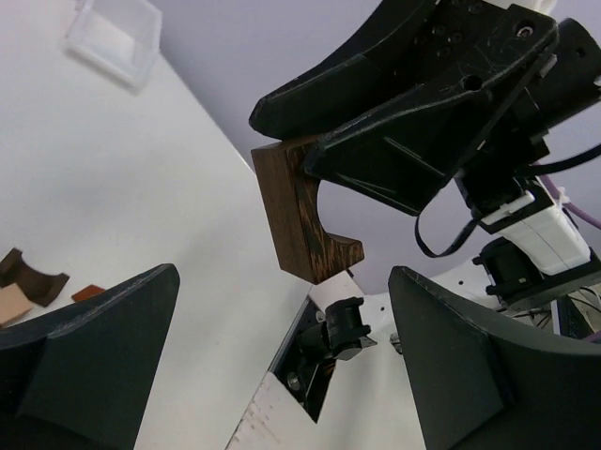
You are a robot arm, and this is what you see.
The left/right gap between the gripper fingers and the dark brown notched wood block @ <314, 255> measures 0.5 inches to the right.
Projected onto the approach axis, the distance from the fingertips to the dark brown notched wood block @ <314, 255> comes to 0.3 inches.
